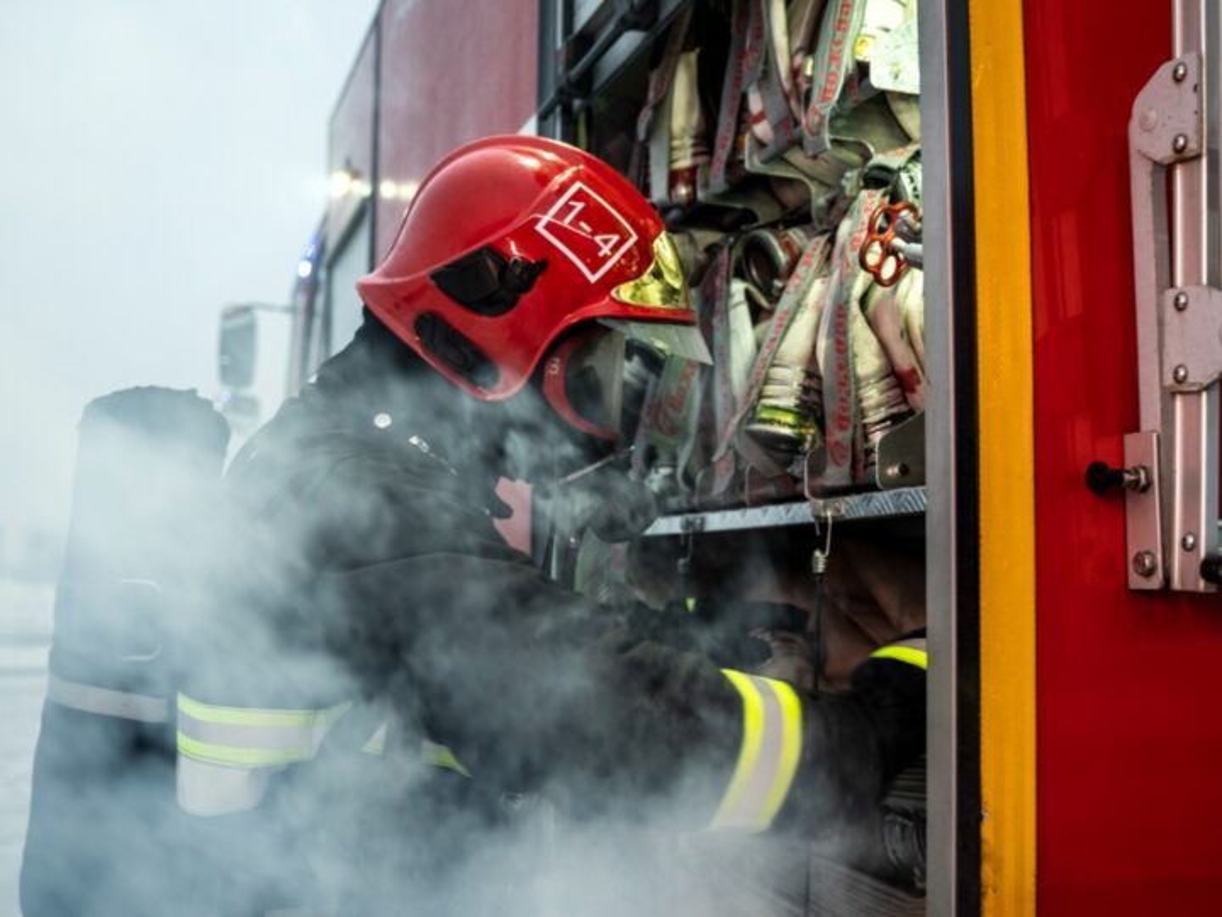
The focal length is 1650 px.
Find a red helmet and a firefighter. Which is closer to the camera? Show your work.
Red helmet: pixel (526, 265), depth ≈ 164.1 cm
Firefighter: pixel (457, 618), depth ≈ 134.8 cm
Compare the depths: 134.8 < 164.1
Closer: firefighter
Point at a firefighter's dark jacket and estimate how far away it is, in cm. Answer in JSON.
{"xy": [486, 618], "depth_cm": 134.5}
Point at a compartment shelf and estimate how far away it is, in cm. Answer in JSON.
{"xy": [798, 511], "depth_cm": 172.3}
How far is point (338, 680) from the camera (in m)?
1.430
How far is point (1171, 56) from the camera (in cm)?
119.5
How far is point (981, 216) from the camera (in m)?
1.200
